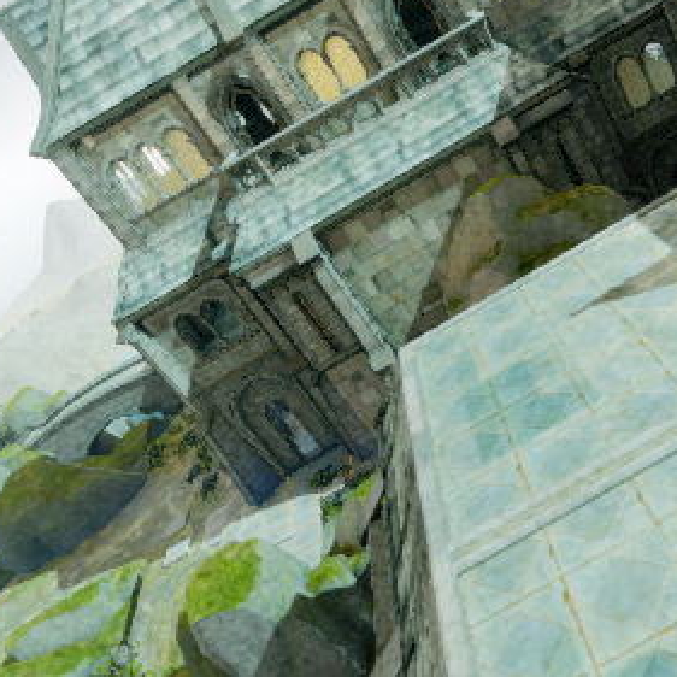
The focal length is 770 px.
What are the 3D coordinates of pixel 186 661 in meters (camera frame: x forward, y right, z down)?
(19.18, -3.22, 7.36)

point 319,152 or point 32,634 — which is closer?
point 319,152

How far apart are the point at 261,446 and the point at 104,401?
26.1 meters

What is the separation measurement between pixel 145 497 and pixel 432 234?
2090 centimetres

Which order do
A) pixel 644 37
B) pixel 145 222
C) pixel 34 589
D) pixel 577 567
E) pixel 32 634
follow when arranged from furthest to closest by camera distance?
pixel 34 589 → pixel 32 634 → pixel 145 222 → pixel 644 37 → pixel 577 567

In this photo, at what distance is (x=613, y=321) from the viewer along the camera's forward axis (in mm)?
9612

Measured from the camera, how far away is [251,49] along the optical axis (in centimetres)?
2504

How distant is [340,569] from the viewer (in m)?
18.4

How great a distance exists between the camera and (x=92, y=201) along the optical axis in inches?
1071

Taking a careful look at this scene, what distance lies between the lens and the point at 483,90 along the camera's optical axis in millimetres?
22666

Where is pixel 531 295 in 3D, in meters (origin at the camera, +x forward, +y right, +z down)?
(11.55, 3.01, -0.69)

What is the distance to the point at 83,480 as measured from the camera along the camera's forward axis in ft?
128

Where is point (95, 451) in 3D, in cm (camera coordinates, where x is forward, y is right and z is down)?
(5881, -1597, 766)

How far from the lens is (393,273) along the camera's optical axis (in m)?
24.8

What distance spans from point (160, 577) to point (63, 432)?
85.2 feet

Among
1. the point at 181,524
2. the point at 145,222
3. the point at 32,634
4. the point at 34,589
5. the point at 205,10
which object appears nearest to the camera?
the point at 205,10

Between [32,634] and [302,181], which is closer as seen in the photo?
[302,181]

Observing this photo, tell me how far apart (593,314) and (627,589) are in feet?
15.1

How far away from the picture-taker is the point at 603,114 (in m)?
24.4

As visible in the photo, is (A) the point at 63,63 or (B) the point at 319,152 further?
(A) the point at 63,63

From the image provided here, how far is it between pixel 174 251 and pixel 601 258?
18.7 meters

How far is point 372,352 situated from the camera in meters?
25.2

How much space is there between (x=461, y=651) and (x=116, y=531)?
107 ft
